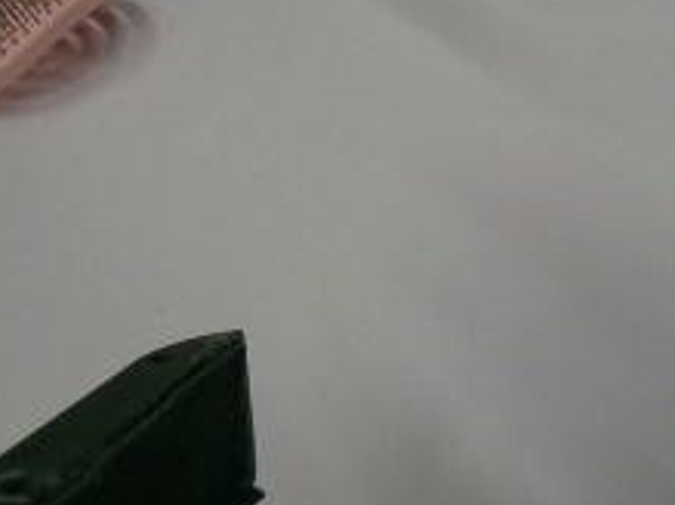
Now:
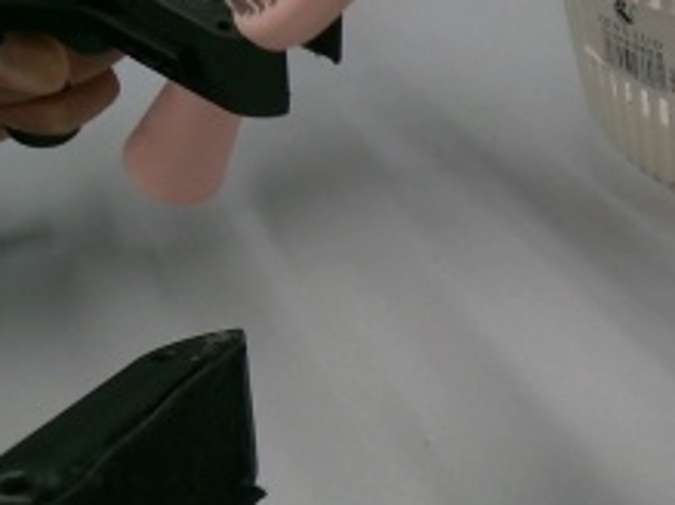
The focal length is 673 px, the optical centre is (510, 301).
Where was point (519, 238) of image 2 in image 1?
[353, 13]
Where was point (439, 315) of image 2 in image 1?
[271, 79]
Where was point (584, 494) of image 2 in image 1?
[413, 200]
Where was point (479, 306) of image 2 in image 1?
[312, 68]
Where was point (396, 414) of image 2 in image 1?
[224, 160]
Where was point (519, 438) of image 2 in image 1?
[350, 165]
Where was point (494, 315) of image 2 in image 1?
[327, 74]
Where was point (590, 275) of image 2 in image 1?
[423, 35]
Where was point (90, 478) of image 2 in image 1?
on the gripper
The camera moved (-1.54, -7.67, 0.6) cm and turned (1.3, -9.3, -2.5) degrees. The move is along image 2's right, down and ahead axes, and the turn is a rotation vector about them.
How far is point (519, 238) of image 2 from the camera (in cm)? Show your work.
In image 1: (353, 13)
Lens distortion: small
Without the rotation = (353, 13) rotated by (-1.3, 9.3, 2.5) degrees = (478, 33)
Shift in y = 33 - 238 = -205 px
Pixels from centre = 33 - 301 = -268 px
Depth = (focal length * move down - pixels from centre * move ahead) / shift = (673 * (-7.67) - (-268) * 0.6) / (-205) = (-5161.91 - (-160.8)) / (-205) = -5001.11 / (-205) = 24.4 cm
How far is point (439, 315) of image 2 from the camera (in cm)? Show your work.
In image 1: (271, 79)
Lens distortion: small
Without the rotation = (271, 79) rotated by (-1.3, 9.3, 2.5) degrees = (398, 97)
Shift in y = 97 - 315 = -218 px
Pixels from centre = 97 - 301 = -204 px
Depth = (focal length * move down - pixels from centre * move ahead) / shift = (673 * (-7.67) - (-204) * 0.6) / (-218) = (-5161.91 - (-122.4)) / (-218) = -5039.51 / (-218) = 23.1 cm
